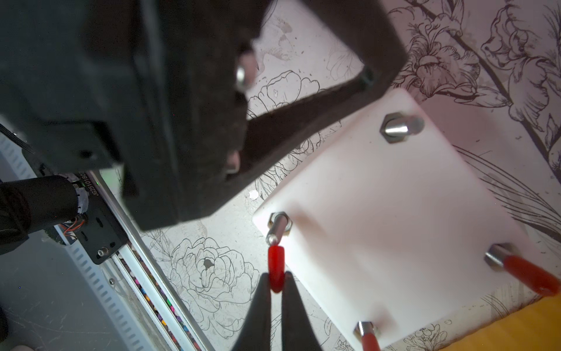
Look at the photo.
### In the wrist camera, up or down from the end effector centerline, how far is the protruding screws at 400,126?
0.064 metres up.

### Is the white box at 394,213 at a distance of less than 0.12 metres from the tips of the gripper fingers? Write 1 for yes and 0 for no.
1

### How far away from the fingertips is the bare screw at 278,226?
0.026 metres.

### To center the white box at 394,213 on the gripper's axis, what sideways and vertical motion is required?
0.063 metres right, then 0.023 metres up.

